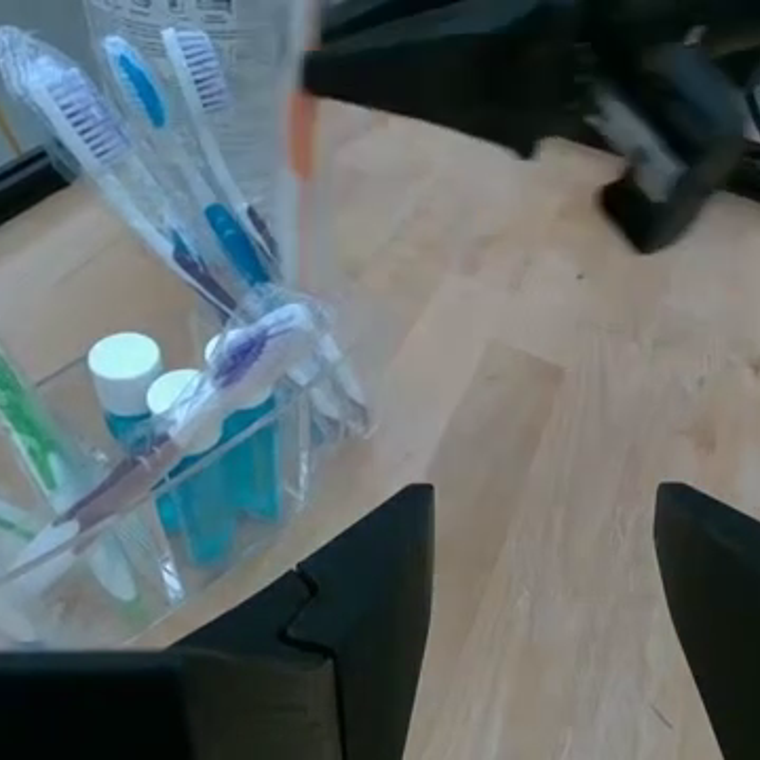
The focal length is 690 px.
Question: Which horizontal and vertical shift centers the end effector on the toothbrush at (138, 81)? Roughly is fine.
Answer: Move 12 cm to the left and 7 cm up.

